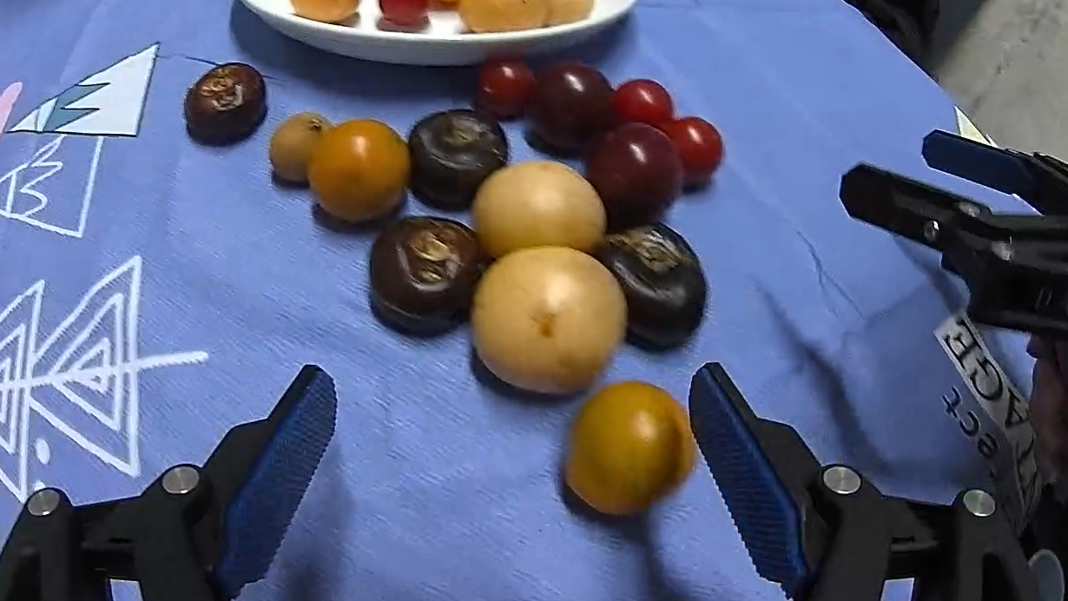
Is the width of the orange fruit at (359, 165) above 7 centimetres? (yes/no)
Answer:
No.
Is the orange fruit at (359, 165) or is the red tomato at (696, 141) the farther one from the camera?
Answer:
red tomato
